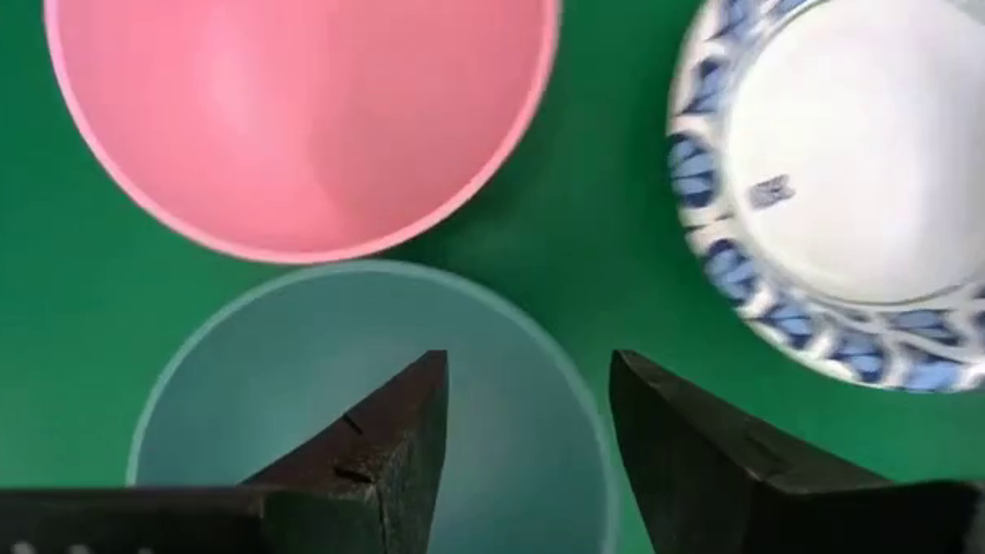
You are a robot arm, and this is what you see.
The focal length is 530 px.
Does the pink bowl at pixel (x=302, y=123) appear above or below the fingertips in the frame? In the frame, the pink bowl at pixel (x=302, y=123) is above the fingertips.
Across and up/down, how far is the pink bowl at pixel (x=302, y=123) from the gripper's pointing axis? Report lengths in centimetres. Go 8.7 centimetres to the left and 4.6 centimetres up.
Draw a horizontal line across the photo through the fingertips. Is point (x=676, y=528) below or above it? In the photo, point (x=676, y=528) is below the fingertips.
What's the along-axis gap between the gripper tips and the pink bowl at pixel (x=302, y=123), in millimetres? Still 128 millimetres.
